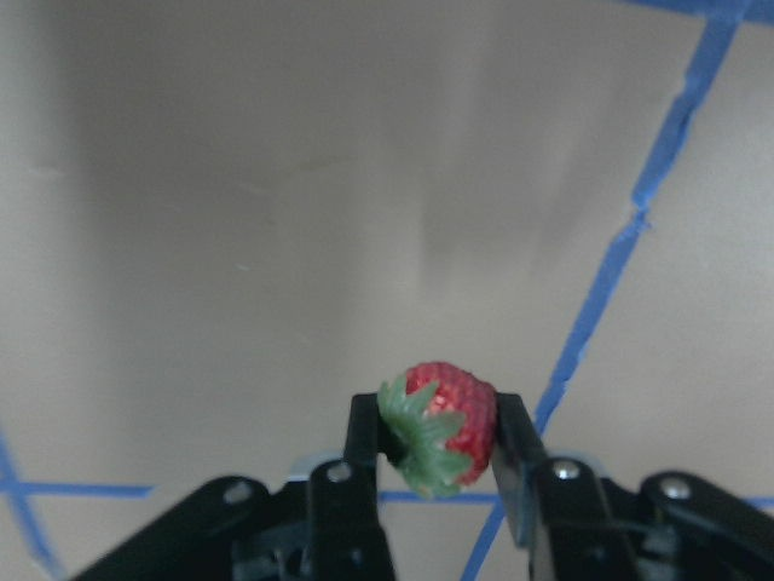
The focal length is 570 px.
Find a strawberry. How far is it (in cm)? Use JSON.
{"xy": [439, 410], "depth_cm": 13.3}
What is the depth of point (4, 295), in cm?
19.0
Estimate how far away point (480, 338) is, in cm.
21.1
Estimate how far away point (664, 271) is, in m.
0.198
